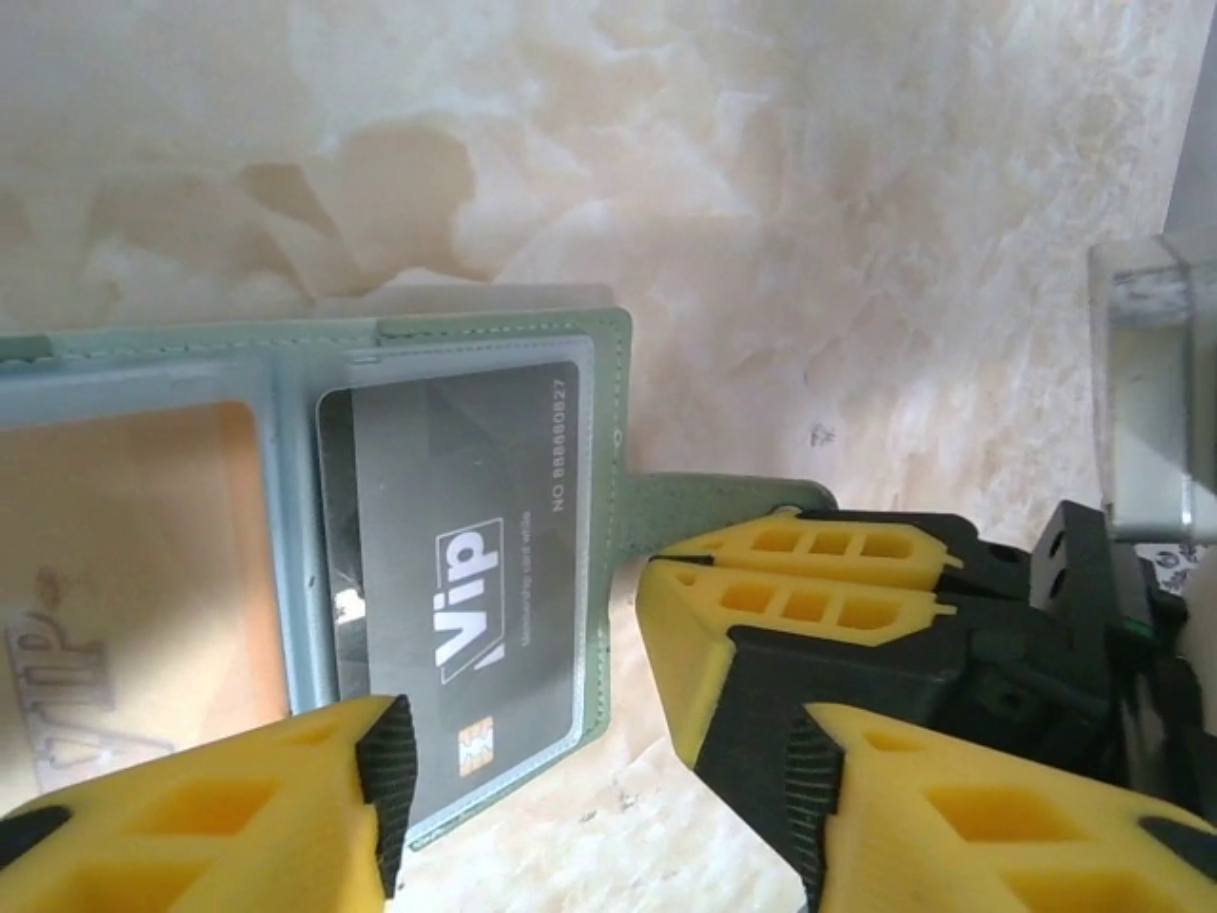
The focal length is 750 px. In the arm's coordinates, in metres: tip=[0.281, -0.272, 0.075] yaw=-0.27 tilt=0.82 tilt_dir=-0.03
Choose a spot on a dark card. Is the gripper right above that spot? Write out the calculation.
Dark card: pixel (466, 573)
Spot straight below the gripper: (384, 603)
Gap right in the image ≈ 0.017 m
Gap up in the image ≈ 0.001 m
Image right, in the arm's axes = (cos(yaw), sin(yaw)) = (cos(-0.27), sin(-0.27)) = (0.964, -0.267)
Image up, in the arm's axes = (-sin(yaw), cos(yaw)) = (0.267, 0.964)
Move = gap right · image right + gap up · image up = 0.017 · (0.964, -0.267) + 0.001 · (0.267, 0.964) = (0.017, -0.004) m
Target = tip + move = (0.281, -0.272) + (0.017, -0.004) = (0.298, -0.276) m
Distance to move = √(0.017² + (-0.004)²) = 0.017 m
Lined up (within 0.02 m)? 0.017 < 0.02, so yes
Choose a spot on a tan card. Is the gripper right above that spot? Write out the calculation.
Tan card: pixel (134, 552)
Spot straight below the gripper: (384, 603)
Gap right in the image ≈ -0.034 m
Gap up in the image ≈ 0.019 m
Image right, in the arm's axes = (cos(yaw), sin(yaw)) = (cos(-0.27), sin(-0.27)) = (0.964, -0.267)
Image up, in the arm's axes = (-sin(yaw), cos(yaw)) = (0.267, 0.964)
Move = gap right · image right + gap up · image up = -0.034 · (0.964, -0.267) + 0.019 · (0.267, 0.964) = (-0.028, 0.027) m
Target = tip + move = (0.281, -0.272) + (-0.028, 0.027) = (0.253, -0.245) m
Distance to move = √((-0.028)² + 0.027²) = 0.039 m
Lined up (within 0.02 m)? 0.039 ≥ 0.02, so no
